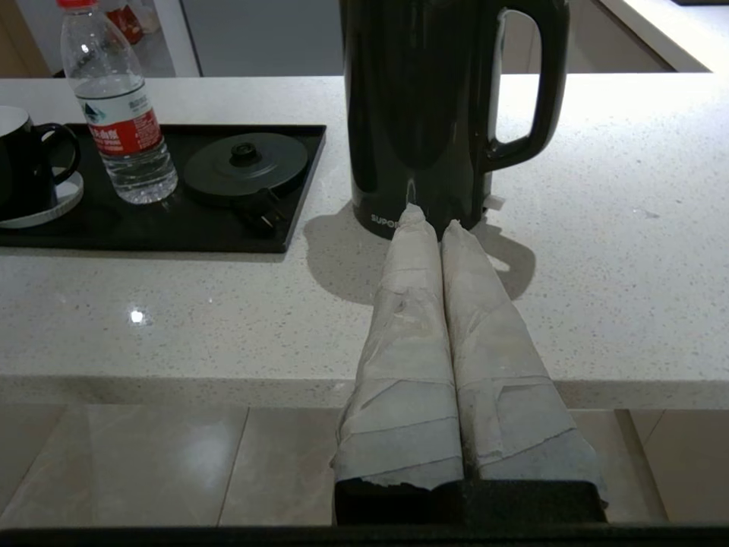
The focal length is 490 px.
Estimate the distance between the camera and the spot at pixel x=84, y=396. Answer in a sentence.
In this image, the depth of the spot at pixel x=84, y=396 is roughly 38.5 cm.
the depth at the spot at pixel x=292, y=324? Answer in a sentence.
Along the camera's viewing axis, the spot at pixel x=292, y=324 is 39.6 cm out.
How far does the spot at pixel x=461, y=86 lie from the point of view of this shot? Answer in a sentence.
The depth of the spot at pixel x=461, y=86 is 36.9 cm.
I want the one farther from the camera, the spot at pixel x=643, y=81 or the spot at pixel x=153, y=58. Answer in a sentence.
Given the spot at pixel x=643, y=81 and the spot at pixel x=153, y=58, the farther one from the lens is the spot at pixel x=153, y=58.
So how far away from us is the spot at pixel x=58, y=396 in this picture? Answer in a sentence.
The z-distance from the camera to the spot at pixel x=58, y=396 is 38.7 cm.
Distance, the spot at pixel x=58, y=396 to the spot at pixel x=643, y=81? Answer in a sentence.
From the spot at pixel x=58, y=396 to the spot at pixel x=643, y=81 it is 83.9 cm.
Estimate the true distance between the spot at pixel x=84, y=396 and the spot at pixel x=512, y=169. Answer in a sentence.
The estimated distance from the spot at pixel x=512, y=169 to the spot at pixel x=84, y=396 is 47.2 cm.
